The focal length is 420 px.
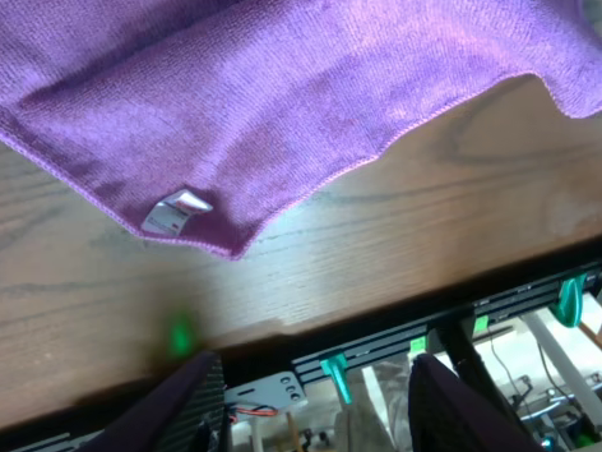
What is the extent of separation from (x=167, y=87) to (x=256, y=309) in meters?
0.199

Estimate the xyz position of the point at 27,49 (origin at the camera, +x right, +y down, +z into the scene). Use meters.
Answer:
(-0.110, -0.071, 0.168)

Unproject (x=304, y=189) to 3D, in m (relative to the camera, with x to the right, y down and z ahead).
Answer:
(0.002, -0.022, 0.248)

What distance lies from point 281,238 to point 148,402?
0.213 m

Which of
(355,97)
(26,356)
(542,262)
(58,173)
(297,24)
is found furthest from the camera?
(542,262)

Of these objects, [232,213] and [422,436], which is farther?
[232,213]

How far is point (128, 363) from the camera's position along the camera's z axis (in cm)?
34.0

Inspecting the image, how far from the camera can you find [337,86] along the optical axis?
0.688 feet

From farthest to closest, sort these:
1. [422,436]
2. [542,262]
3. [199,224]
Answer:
[542,262]
[199,224]
[422,436]

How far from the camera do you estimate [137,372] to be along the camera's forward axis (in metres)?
0.352

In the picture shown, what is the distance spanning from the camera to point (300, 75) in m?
0.198

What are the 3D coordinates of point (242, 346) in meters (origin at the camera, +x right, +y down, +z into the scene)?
(-0.051, 0.105, 0.363)

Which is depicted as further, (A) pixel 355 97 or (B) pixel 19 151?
(A) pixel 355 97

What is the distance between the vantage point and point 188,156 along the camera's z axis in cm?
21.1

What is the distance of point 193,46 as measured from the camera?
16.7 cm

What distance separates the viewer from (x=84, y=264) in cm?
25.8

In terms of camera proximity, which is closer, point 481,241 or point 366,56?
point 366,56

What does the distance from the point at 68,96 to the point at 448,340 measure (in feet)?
1.129

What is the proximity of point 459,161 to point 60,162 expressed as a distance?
0.229m

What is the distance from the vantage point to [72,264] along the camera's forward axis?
25.6 centimetres

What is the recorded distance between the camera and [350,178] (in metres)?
0.257

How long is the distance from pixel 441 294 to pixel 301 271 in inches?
5.83

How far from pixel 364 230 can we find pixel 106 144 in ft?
0.565
